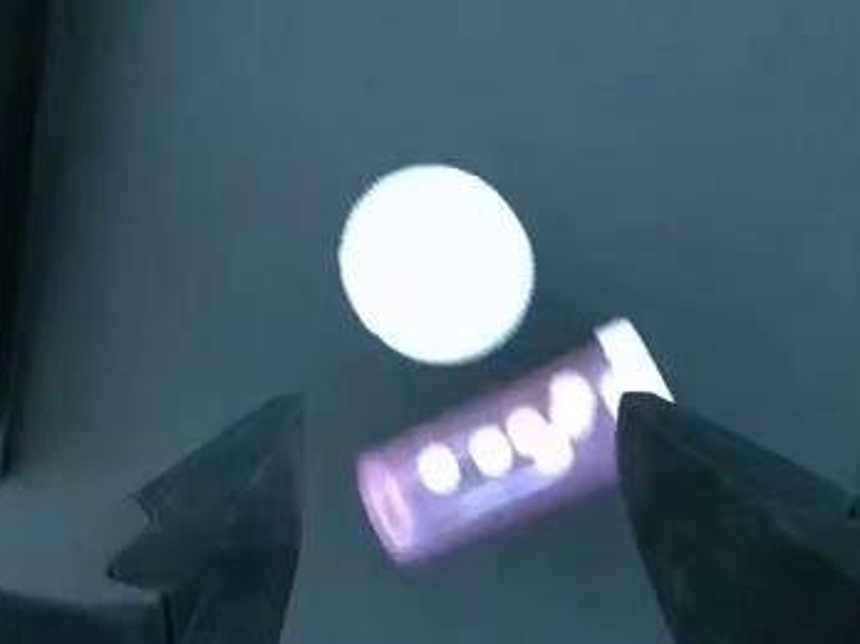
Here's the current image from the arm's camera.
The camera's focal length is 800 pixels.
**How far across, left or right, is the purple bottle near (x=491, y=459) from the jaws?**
About 1.2 cm to the right, I think.

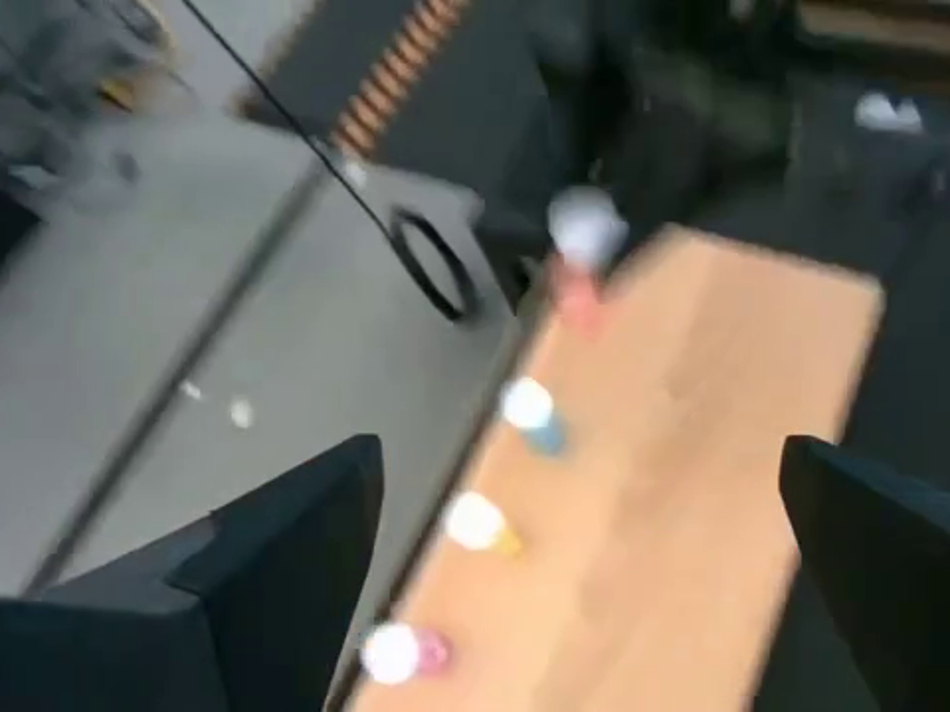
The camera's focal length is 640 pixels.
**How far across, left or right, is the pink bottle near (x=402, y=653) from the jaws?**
About 7.0 cm to the left, I think.

